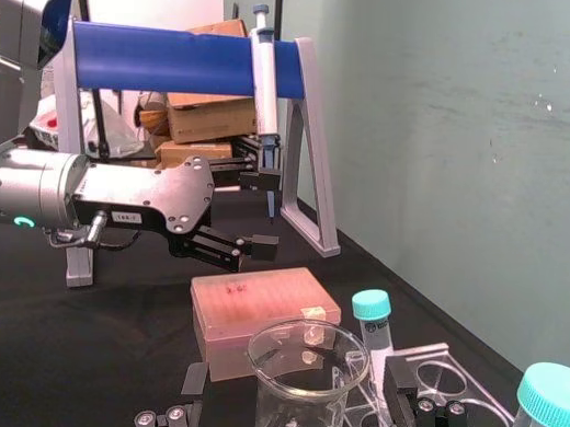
Figure out whether point [544, 11] or point [97, 131] is nearer the camera.
Point [544, 11] is nearer the lens.

Which is at less depth: point [405, 25] or point [0, 141]?
That would be point [0, 141].

Does the gap between the lens and point [44, 52] exceed 40 centimeters?
nope

Quick sanity check: point [216, 377] more than 80 centimeters out from the camera?
nope

From this vantage point, how far off is point [138, 112]? Report lengths in cm. Round it.
Point [138, 112] sits about 234 centimeters away.

